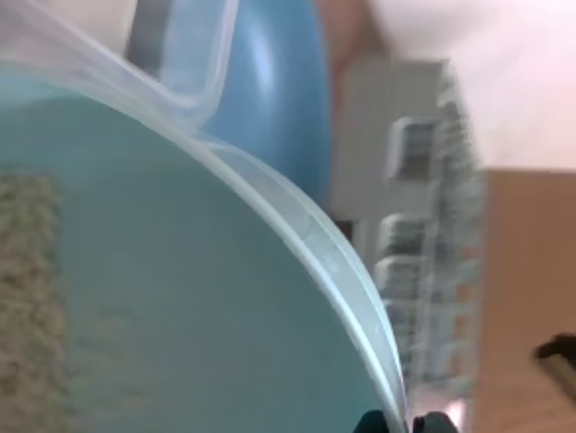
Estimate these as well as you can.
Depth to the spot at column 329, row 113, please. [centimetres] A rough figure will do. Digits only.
44
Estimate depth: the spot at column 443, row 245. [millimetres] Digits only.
743
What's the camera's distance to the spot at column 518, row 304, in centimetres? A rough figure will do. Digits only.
112
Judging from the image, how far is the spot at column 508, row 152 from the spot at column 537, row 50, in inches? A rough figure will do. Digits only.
15
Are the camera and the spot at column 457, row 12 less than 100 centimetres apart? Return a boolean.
True
